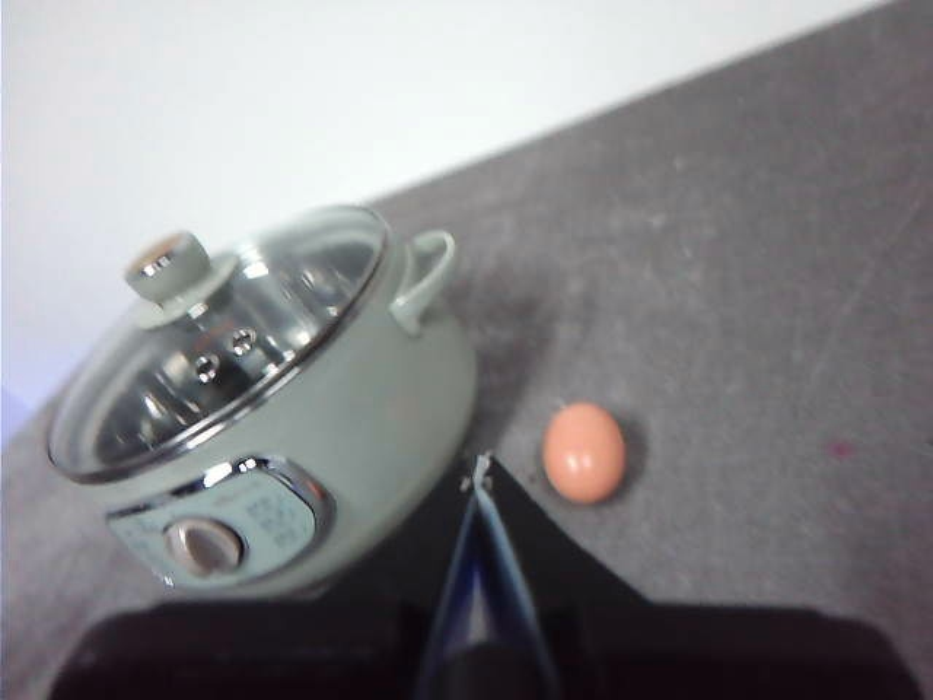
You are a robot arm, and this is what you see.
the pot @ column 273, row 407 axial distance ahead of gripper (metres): 0.170
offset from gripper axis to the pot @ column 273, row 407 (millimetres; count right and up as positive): [-98, -69]
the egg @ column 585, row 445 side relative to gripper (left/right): right
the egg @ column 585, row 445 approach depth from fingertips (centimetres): 18.1
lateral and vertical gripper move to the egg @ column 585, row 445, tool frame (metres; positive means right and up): [0.056, -0.097]
